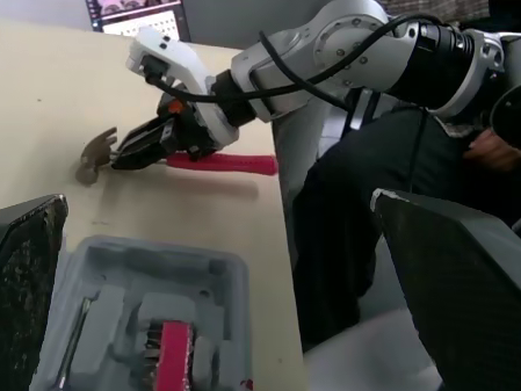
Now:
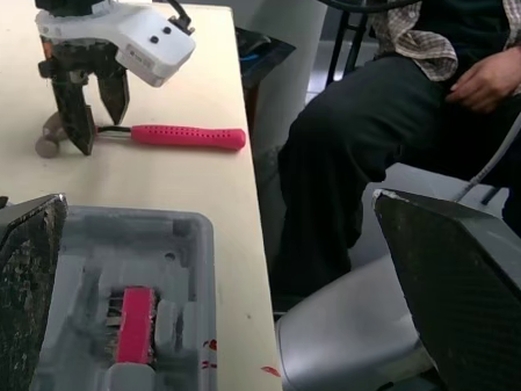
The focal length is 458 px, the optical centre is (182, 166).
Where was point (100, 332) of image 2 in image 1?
[139, 363]
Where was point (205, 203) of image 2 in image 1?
[240, 244]
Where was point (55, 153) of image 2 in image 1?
[94, 181]
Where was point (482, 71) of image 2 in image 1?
hidden
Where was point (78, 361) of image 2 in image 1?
[118, 390]
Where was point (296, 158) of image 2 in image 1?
[312, 202]
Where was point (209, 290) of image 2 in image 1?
[244, 330]
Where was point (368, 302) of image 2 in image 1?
[388, 354]
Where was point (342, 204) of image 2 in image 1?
[355, 252]
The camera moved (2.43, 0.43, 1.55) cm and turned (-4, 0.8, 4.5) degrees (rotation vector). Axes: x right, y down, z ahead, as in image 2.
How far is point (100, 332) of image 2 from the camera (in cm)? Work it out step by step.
In image 1: (139, 363)
Lens distortion: small
Without the rotation = (139, 363) rotated by (4, -0.8, -4.5) degrees = (148, 329)
Parallax in x = 148 - 100 = 48 px
Pixels from centre = 148 - 182 = -34 px
Depth = (focal length · move right - pixels from centre · move ahead) / parallax = (458 · 2.43 - (-34) · 1.55) / 48 = (1112.94 - (-52.7)) / 48 = 1165.64 / 48 = 24.3 cm
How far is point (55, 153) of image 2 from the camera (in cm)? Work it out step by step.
In image 1: (94, 181)
Lens distortion: small
Without the rotation = (94, 181) rotated by (4, -0.8, -4.5) degrees = (88, 156)
Parallax in x = 88 - 55 = 33 px
Pixels from centre = 88 - 182 = -94 px
Depth = (focal length · move right - pixels from centre · move ahead) / parallax = (458 · 2.43 - (-94) · 1.55) / 33 = (1112.94 - (-145.7)) / 33 = 1258.64 / 33 = 38.1 cm
